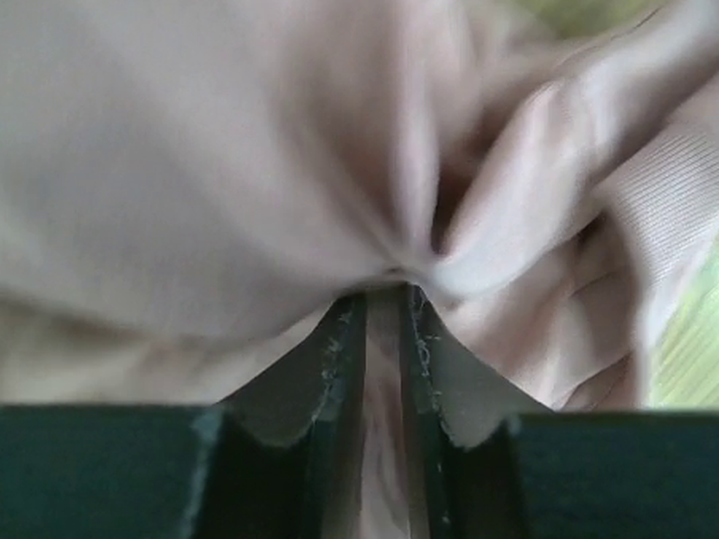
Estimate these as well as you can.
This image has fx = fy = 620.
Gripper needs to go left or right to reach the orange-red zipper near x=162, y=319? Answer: I can't see the orange-red zipper here.
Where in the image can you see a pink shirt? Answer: x=145, y=113
